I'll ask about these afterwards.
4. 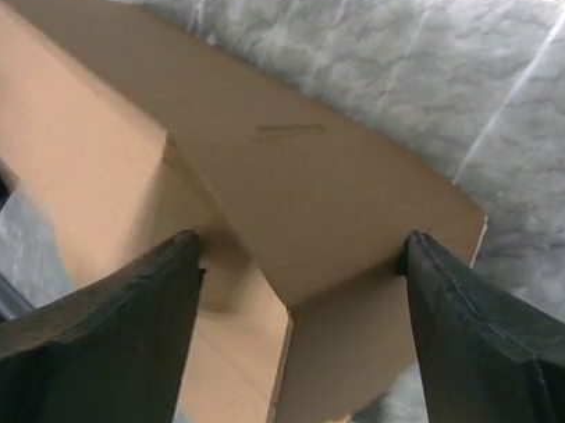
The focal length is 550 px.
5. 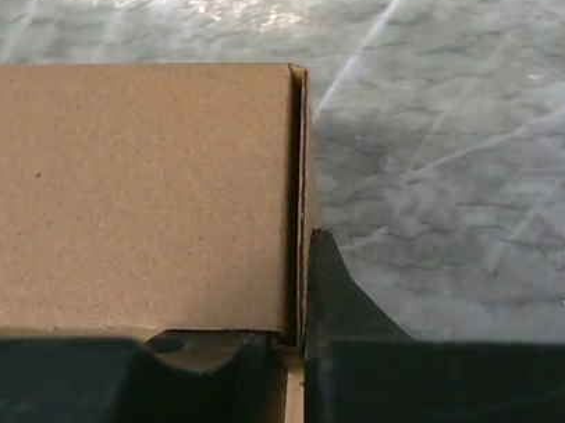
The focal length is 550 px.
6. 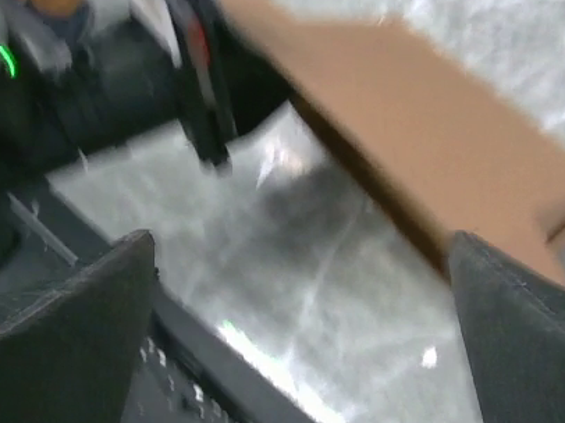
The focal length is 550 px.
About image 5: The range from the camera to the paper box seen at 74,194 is four inches.
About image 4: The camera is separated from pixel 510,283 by seven inches.
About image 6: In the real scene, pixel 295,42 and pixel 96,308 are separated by nine inches, point to point.
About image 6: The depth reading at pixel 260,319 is fifteen inches.
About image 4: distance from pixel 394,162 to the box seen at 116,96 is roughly four inches
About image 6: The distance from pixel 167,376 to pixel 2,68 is ten inches.
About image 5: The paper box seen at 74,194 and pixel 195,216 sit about one inch from each other.
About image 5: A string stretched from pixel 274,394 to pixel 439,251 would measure four inches.
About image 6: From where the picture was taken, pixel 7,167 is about ten inches away.
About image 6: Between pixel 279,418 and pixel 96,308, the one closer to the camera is pixel 96,308.
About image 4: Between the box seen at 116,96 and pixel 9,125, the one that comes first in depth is the box seen at 116,96.
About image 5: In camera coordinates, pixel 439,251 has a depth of seven inches.
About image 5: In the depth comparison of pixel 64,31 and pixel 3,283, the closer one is pixel 3,283.
